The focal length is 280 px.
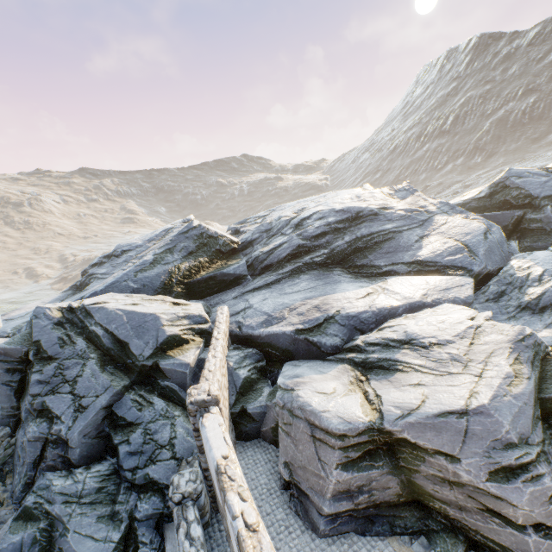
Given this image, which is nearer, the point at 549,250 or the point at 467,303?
the point at 467,303

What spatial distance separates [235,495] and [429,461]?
3.85 metres

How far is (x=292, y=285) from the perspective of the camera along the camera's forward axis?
13.4 metres

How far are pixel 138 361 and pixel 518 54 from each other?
114 m

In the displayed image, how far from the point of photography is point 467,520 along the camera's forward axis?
5.34 metres

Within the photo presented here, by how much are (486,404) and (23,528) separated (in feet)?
34.6

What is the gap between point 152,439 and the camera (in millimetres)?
7523

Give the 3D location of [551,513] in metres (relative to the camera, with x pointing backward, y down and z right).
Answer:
(-4.59, 3.95, 4.58)

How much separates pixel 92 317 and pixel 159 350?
2.66 meters

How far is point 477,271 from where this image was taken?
1155 centimetres

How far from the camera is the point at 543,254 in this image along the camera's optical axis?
12594 mm

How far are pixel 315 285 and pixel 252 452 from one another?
7.07 metres

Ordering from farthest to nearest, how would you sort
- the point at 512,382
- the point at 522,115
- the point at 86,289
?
the point at 522,115 → the point at 86,289 → the point at 512,382

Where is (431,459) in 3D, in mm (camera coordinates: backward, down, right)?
(-5406, 3590, 3049)

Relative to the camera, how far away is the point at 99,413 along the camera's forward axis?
752 centimetres

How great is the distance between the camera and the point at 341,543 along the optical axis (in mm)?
5926

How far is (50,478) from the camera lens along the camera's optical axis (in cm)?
693

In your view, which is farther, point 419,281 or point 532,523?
point 419,281

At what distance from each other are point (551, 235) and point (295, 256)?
14.3m

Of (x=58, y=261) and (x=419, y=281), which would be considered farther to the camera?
(x=58, y=261)

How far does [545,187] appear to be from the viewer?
1597 centimetres

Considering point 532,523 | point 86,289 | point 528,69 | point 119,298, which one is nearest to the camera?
point 532,523

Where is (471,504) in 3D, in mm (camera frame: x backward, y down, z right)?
(-5195, 4294, 3677)
